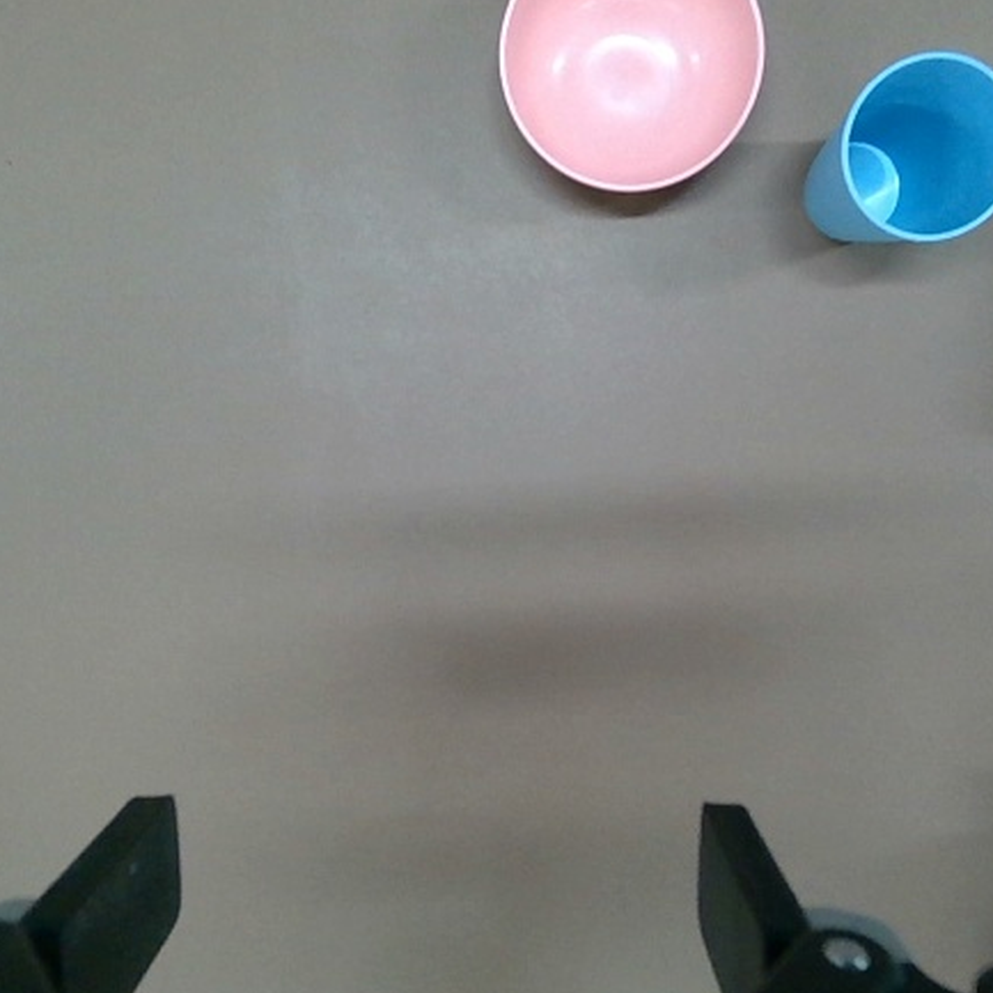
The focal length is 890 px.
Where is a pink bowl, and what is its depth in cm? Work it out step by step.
Position in the image: (629, 42)
Opposite edges: (501, 68), (762, 68)
Span in the image = 762 - 501 = 261 px
Physical span ~ 13.5 cm
Depth = focal length * physical span / span in the image = 890 * 13.5 / 261 = 46.0 cm
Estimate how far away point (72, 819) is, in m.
0.58
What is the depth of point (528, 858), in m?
0.57
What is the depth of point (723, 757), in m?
0.56
